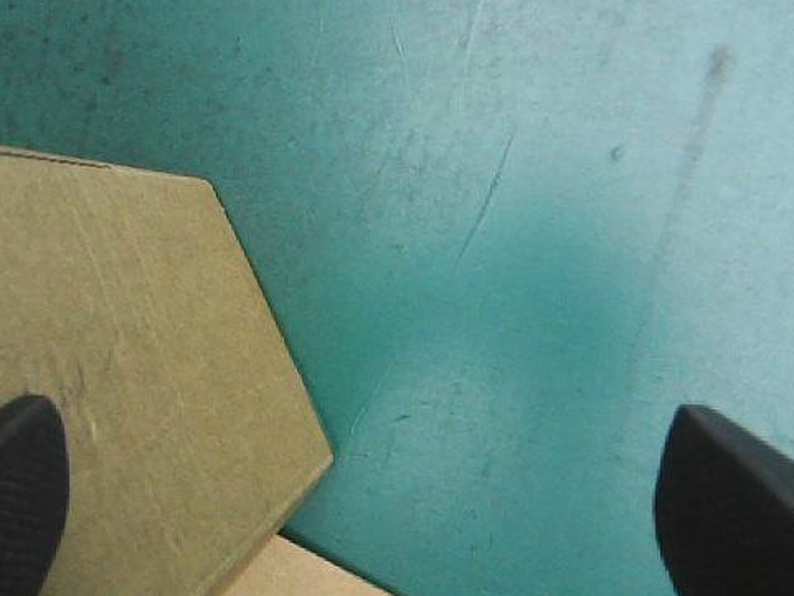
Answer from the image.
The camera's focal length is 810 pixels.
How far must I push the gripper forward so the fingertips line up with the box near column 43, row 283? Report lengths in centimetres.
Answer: 3.7 cm
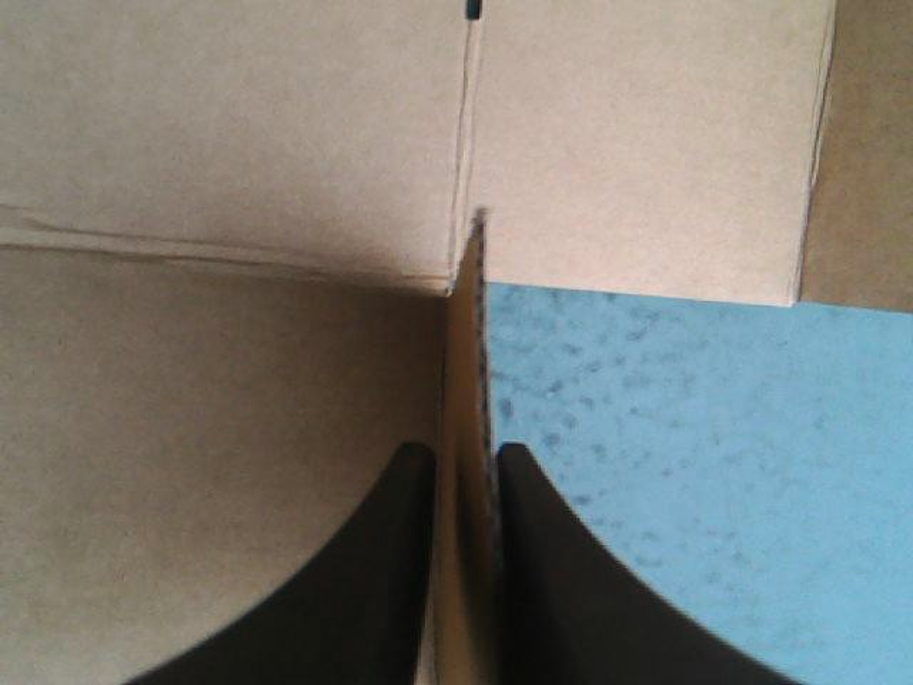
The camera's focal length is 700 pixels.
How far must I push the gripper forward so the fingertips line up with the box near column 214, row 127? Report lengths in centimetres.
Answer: 5.6 cm
